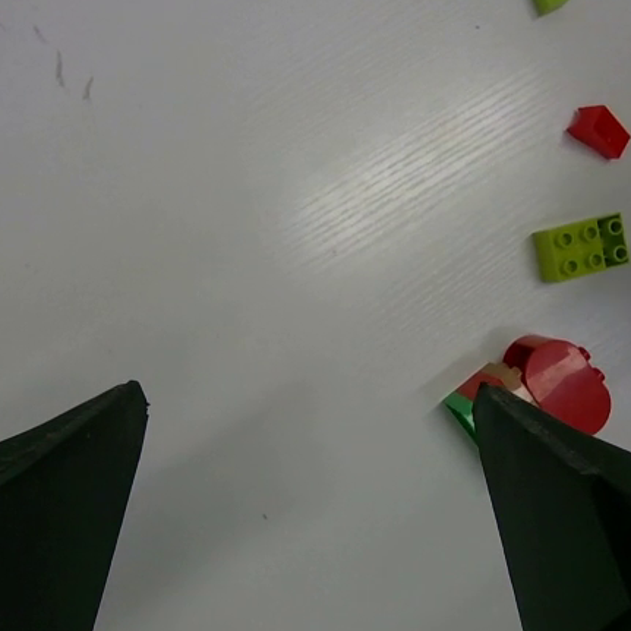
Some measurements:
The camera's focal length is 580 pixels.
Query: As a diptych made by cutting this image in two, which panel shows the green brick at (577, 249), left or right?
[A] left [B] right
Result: [B] right
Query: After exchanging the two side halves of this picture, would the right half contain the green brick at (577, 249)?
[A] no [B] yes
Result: [A] no
